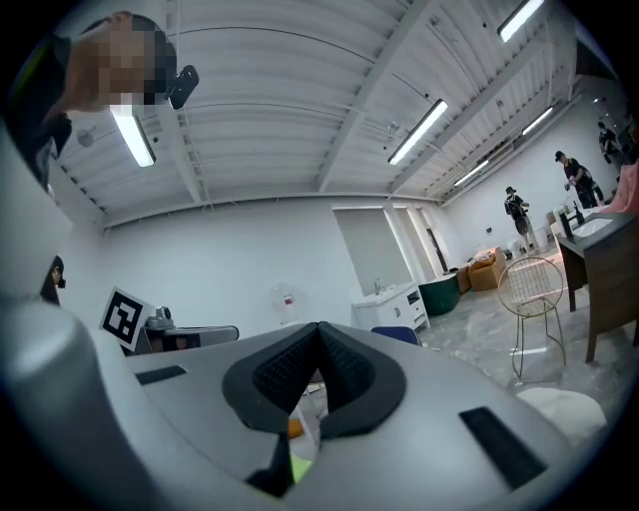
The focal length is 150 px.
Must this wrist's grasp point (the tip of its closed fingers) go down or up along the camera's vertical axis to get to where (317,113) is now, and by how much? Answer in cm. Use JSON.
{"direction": "up", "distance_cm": 160.7}

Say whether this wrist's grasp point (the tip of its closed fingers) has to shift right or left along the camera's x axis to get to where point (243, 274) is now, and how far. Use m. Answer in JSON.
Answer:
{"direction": "left", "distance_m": 0.961}

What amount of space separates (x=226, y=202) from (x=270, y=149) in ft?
3.26

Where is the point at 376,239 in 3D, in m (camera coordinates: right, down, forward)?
(1.159, -0.242, 2.941)

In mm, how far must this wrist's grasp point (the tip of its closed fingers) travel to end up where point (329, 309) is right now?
2026

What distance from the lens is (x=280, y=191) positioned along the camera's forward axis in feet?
7.43

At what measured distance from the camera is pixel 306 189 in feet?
7.96

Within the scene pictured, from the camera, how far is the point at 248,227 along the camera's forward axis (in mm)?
2035

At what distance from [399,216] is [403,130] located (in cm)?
222.5

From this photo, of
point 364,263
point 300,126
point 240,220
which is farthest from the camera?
point 364,263

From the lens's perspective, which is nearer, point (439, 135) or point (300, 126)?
point (300, 126)

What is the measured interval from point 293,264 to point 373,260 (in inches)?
59.56

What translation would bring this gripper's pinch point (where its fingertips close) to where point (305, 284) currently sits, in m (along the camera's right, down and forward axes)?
(-0.189, 0.405, 1.890)

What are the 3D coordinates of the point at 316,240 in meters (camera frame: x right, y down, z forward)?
(-0.056, -0.169, 2.318)

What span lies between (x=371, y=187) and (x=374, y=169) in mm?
550

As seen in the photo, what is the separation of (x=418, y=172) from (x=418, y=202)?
132.3cm

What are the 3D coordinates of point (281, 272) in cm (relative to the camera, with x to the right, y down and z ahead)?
(-50.9, 29.1, 194.9)

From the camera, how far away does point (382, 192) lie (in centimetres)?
314.2

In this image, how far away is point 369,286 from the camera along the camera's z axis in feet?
8.03

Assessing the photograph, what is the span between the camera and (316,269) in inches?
83.93

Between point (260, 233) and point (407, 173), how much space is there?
3.08m

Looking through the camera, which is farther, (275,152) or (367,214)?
(367,214)

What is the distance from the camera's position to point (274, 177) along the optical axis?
7.019 ft

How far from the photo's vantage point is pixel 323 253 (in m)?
2.27

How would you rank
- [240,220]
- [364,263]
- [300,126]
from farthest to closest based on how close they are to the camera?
[364,263] > [240,220] > [300,126]

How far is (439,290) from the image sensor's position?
82.77 inches

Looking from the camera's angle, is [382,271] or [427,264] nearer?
[382,271]
